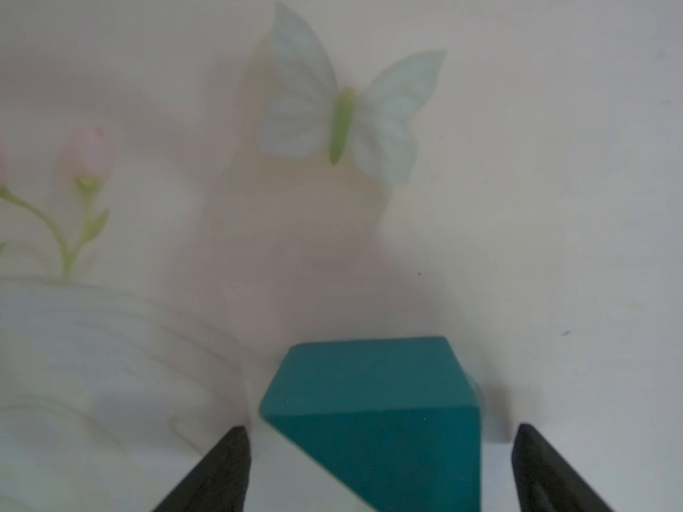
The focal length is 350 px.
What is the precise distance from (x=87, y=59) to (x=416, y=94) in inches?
3.06

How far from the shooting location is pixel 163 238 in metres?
0.096

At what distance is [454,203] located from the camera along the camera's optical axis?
3.46 inches

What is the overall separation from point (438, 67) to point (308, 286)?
61mm

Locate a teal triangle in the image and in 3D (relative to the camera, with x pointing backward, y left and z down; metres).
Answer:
(383, 412), at (-0.070, -0.009, 0.029)

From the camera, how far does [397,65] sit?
0.274ft

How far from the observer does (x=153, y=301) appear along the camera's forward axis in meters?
0.099

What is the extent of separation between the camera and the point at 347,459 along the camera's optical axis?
72 mm

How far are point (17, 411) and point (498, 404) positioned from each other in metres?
0.131

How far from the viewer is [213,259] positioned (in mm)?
96

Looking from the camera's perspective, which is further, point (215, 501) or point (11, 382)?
point (11, 382)

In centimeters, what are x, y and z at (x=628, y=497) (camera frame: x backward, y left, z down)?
(-9.8, -8.7, 6.8)

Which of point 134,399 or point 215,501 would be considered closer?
point 215,501

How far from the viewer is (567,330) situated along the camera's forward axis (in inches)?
3.58

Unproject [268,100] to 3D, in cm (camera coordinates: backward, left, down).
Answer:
(-8.8, 1.7, -3.5)

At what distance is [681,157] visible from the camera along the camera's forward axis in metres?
0.081

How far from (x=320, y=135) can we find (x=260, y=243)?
0.030m
